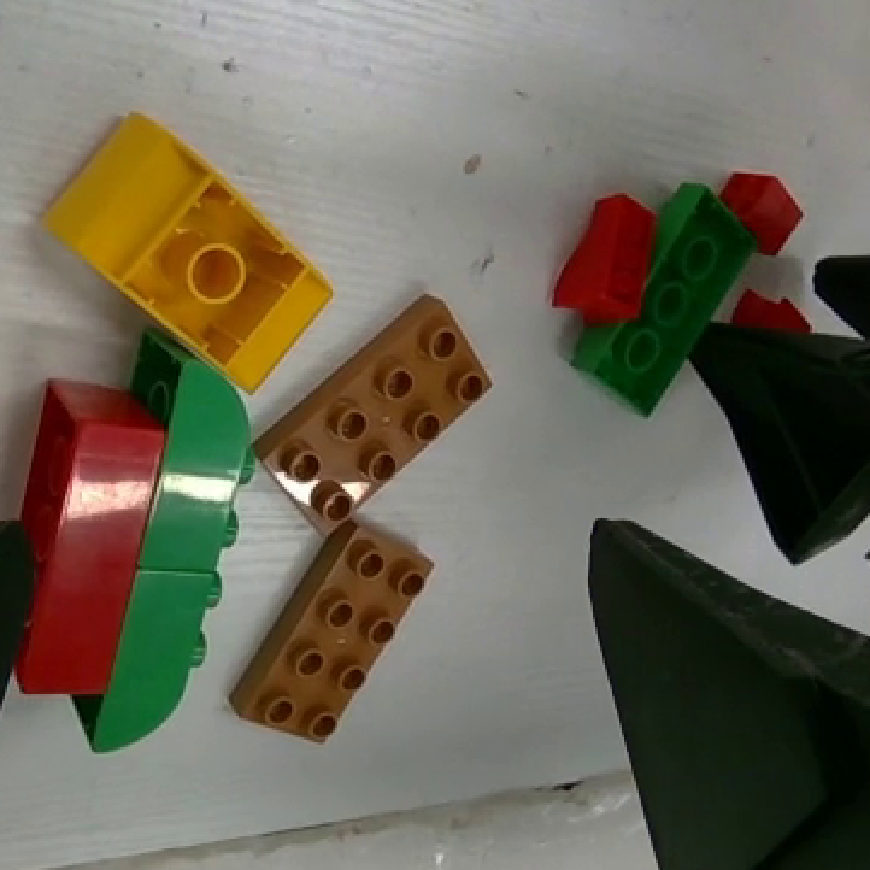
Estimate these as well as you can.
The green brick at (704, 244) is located 7.3in from the end effector's fingertips.
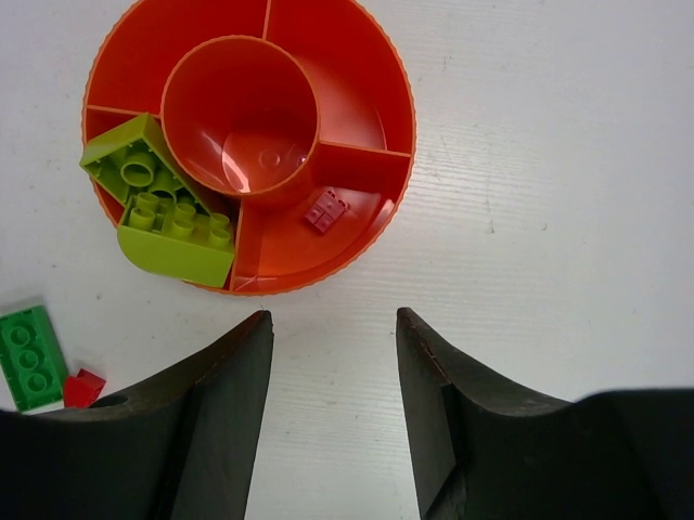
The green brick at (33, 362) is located 9.5in from the end effector's fingertips.
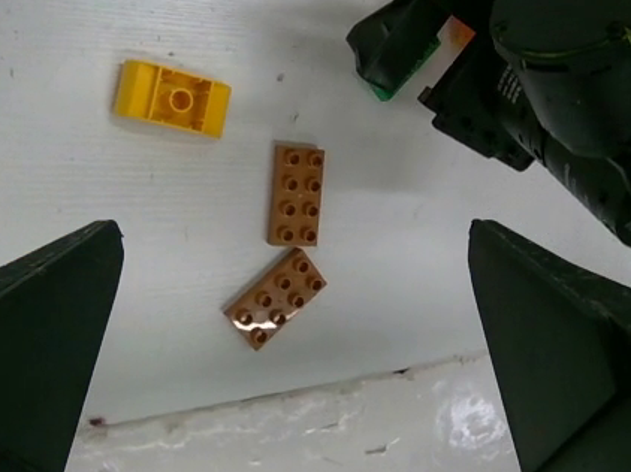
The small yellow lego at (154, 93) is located 7.6in from the end effector's fingertips.
